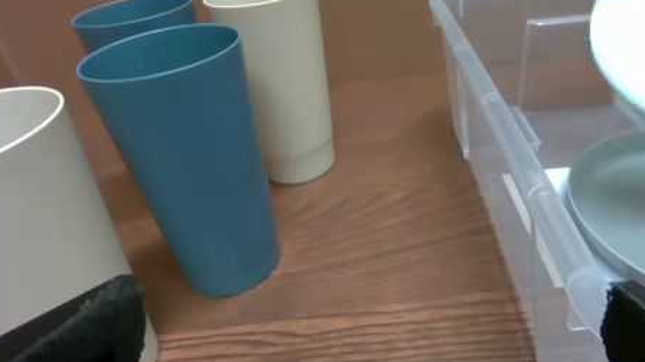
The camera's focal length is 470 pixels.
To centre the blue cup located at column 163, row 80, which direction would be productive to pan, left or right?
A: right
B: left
B
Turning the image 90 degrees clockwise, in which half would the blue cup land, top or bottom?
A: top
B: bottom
A
